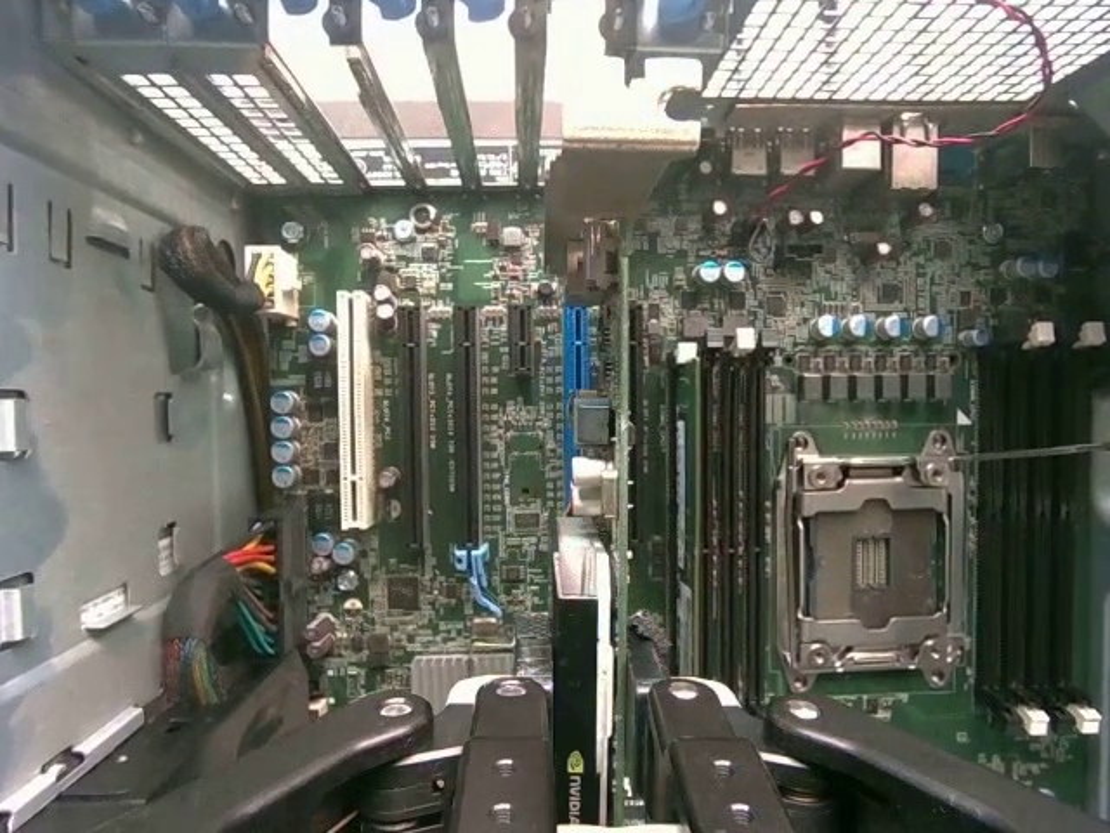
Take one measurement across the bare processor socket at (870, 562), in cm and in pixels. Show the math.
Actual size ≈ 8.3 cm
Edge pixels: (869, 457), (872, 669)
Size in the image = √((872 - 869)² + (669 - 457)²) = 212 px
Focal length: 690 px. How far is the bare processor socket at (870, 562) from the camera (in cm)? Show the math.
Depth = focal length × actual size / size in the image = 690 × 8.3 / 212 = 27.0 cm
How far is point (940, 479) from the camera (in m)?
0.263
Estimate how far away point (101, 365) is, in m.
0.169
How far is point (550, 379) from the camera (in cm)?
26.1
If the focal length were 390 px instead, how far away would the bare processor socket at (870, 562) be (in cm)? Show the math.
Depth = focal length × actual size / size in the image = 390 × 8.3 / 212 = 15.3 cm
